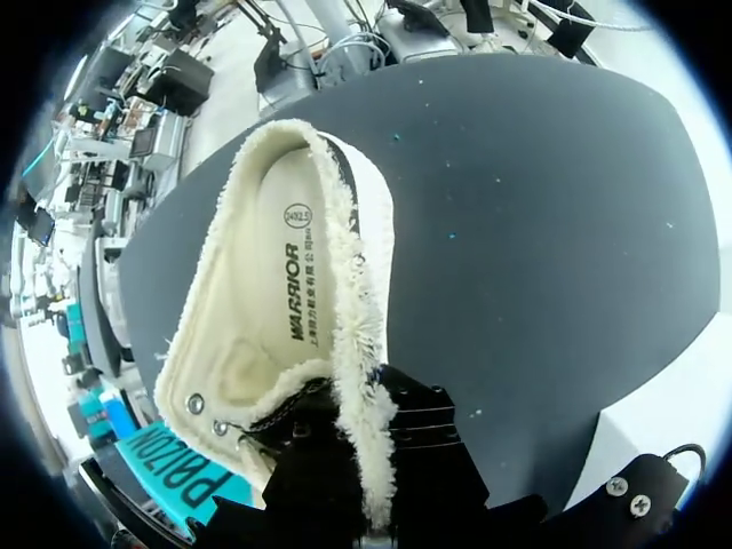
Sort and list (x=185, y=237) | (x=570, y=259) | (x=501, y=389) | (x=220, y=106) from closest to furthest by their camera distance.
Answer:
(x=570, y=259) → (x=501, y=389) → (x=185, y=237) → (x=220, y=106)

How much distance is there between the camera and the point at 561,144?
5.14 inches

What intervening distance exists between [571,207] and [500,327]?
112 mm

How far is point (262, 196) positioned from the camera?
11.1 cm

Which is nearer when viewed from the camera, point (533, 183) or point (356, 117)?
point (533, 183)

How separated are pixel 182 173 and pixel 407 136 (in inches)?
74.17

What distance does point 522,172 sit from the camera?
0.143 metres

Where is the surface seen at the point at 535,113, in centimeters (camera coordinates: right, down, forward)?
(13.4, -14.3, 13.2)

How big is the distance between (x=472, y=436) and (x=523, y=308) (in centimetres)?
11.9

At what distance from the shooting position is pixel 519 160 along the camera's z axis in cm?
14.2

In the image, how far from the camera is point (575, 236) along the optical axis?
0.450 feet

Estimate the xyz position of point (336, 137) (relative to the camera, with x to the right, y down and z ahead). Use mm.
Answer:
(-33, -118, 169)

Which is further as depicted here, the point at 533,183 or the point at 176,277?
the point at 176,277

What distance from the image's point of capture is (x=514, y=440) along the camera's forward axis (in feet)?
0.524

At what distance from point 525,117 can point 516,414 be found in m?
0.249

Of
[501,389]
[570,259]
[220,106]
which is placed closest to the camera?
[570,259]

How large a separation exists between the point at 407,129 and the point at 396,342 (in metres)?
0.164

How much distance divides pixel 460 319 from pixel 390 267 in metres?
0.062

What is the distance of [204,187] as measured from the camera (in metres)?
0.210

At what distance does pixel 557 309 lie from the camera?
146 mm

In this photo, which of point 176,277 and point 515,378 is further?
point 176,277

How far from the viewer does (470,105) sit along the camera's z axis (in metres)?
0.145

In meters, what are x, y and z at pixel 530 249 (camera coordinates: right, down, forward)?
(0.110, -0.024, 0.148)
